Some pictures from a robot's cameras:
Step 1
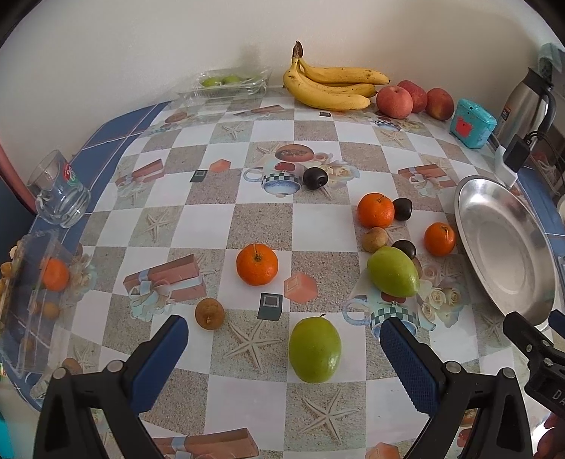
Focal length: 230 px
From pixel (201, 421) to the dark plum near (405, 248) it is 240mm.
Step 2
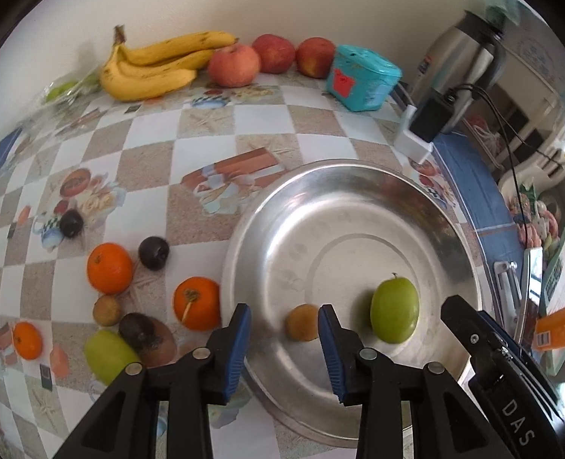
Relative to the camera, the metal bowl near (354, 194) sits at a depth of 209mm.
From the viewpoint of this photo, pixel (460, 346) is 143mm away.
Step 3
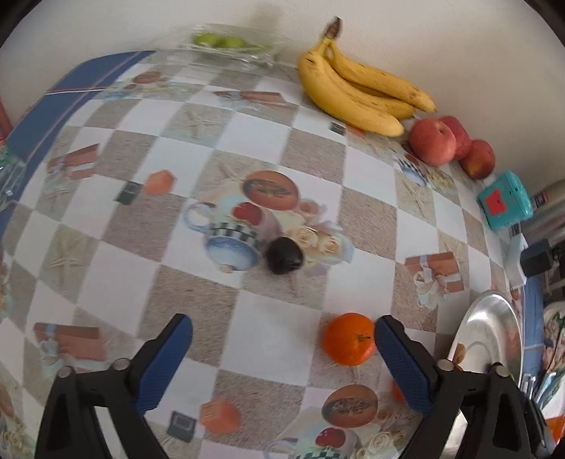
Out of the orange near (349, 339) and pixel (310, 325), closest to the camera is the orange near (349, 339).
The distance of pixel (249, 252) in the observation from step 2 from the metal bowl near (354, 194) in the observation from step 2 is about 115mm.
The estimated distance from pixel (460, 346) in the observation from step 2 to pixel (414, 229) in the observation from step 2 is 128mm.
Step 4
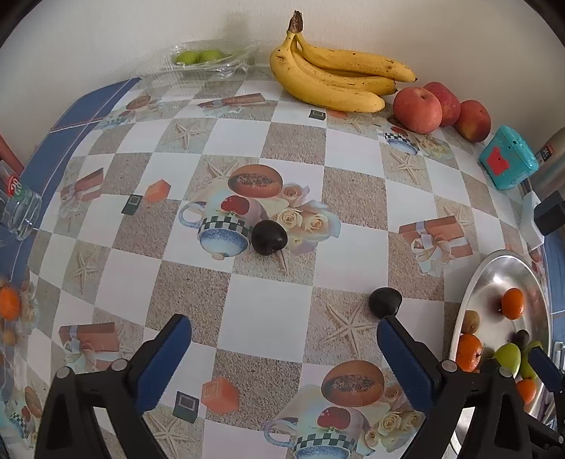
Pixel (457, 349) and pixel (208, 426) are 212mm apart.
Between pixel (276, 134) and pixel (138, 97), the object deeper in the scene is pixel (138, 97).
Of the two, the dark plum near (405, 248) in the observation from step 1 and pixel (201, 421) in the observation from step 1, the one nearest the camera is pixel (201, 421) in the observation from step 1.
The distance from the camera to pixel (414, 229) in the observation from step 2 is 209mm.
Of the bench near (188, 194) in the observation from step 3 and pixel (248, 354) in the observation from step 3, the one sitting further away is the bench near (188, 194) in the observation from step 3.
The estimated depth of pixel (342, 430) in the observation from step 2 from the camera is 103mm.
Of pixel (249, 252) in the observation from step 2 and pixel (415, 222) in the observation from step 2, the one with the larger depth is pixel (415, 222) in the observation from step 2.
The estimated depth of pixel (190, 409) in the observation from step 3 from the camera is 117mm.
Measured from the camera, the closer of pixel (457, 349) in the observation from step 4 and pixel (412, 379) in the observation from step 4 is pixel (412, 379) in the observation from step 4.
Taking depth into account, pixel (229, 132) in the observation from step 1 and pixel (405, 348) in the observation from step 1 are 365mm apart.
